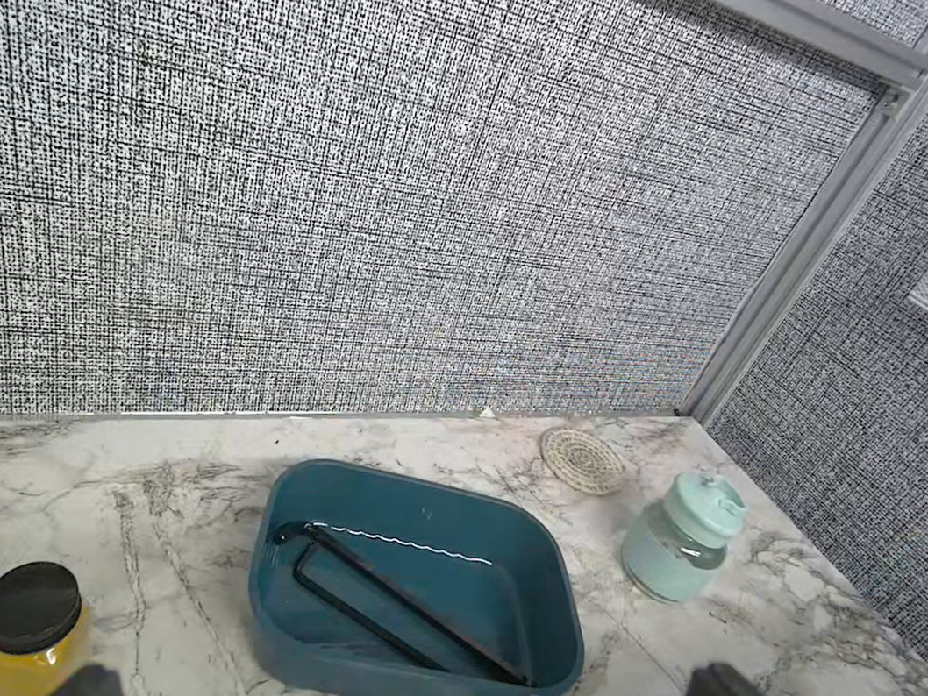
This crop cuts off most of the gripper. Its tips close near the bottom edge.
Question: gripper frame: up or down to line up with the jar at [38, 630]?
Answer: Down

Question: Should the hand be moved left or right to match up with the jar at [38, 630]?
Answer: Left

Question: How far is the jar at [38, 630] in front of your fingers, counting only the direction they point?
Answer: 0.138 m

